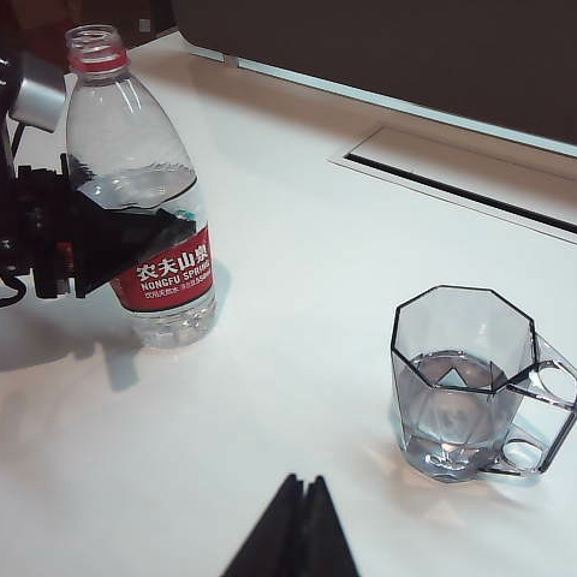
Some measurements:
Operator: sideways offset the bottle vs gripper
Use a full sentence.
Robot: Measured sideways from the fingers, the position of the bottle is 5.3 inches left.
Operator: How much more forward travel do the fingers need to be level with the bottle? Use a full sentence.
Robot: Projected onto the approach axis, the distance from the fingertips to the bottle comes to 10.0 inches.
